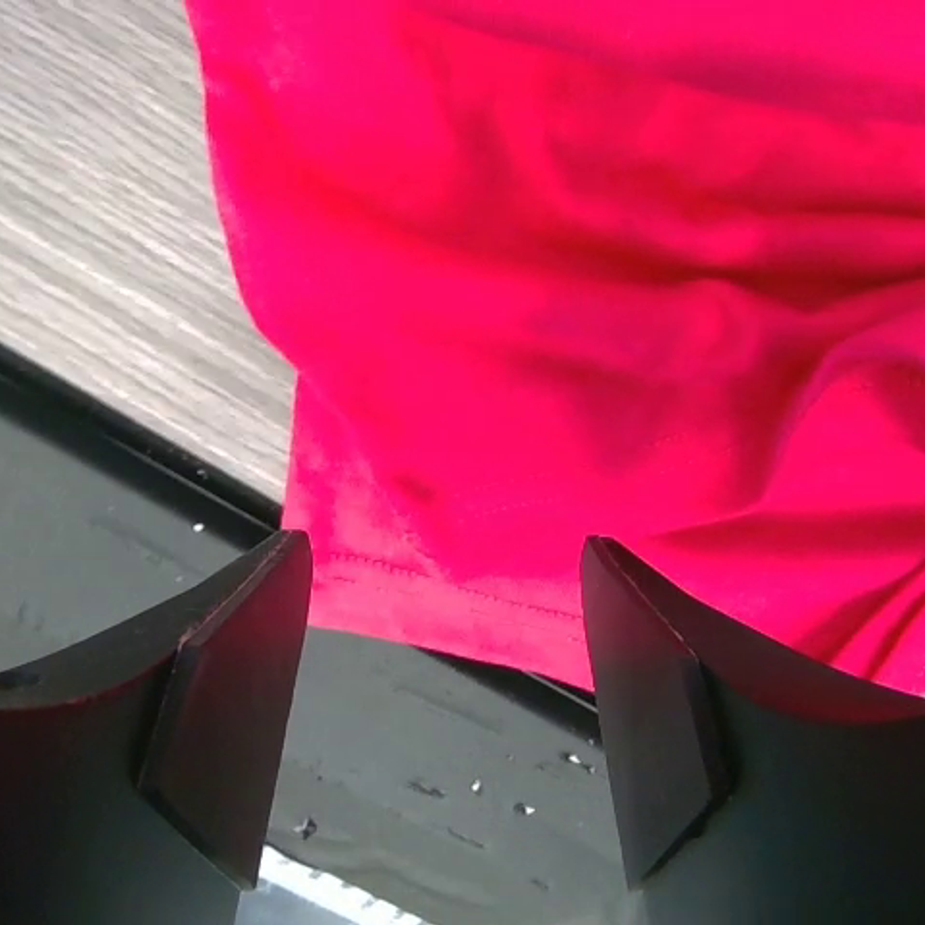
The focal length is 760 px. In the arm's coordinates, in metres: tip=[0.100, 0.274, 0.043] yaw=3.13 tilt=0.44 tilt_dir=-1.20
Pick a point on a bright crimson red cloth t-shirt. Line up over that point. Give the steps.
Bright crimson red cloth t-shirt: at (690, 280)
Where the gripper would land: (458, 502)
Gap right in the image ≈ 0.042 m
Gap up in the image ≈ 0.050 m
Image right, in the arm's axes = (cos(yaw), sin(yaw)) = (cos(3.13), sin(3.13)) = (-1.000, 0.012)
Image up, in the arm's axes = (-sin(yaw), cos(yaw)) = (-0.012, -1.000)
Move = gap right × image right + gap up × image up = 0.042 × (-1.000, 0.012) + 0.050 × (-0.012, -1.000) = (-0.043, -0.049) m
New position = tip + move = (0.100, 0.274) + (-0.043, -0.049) = (0.057, 0.225) m
Distance to move = √((-0.043)² + (-0.049)²) = 0.065 m
Lined up to begin with (within 0.02 m)? 0.065 ≥ 0.02, so no
